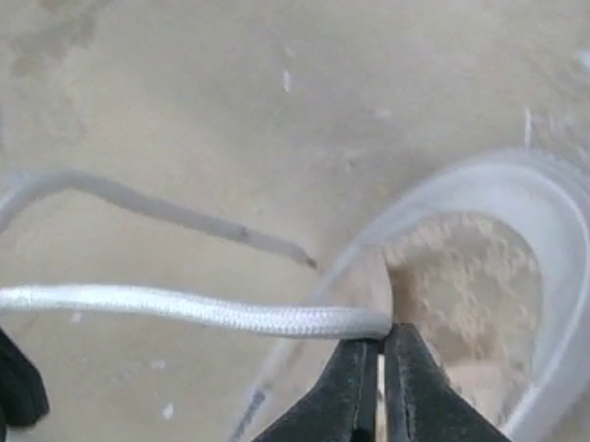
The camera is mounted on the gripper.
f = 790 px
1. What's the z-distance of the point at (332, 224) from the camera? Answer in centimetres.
33.3 centimetres.
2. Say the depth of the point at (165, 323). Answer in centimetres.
36.4 centimetres.
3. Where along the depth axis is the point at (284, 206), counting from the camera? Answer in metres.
0.346 metres.
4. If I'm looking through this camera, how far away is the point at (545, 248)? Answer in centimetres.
23.9 centimetres.
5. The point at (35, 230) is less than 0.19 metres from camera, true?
No.
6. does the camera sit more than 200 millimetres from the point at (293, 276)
Yes.
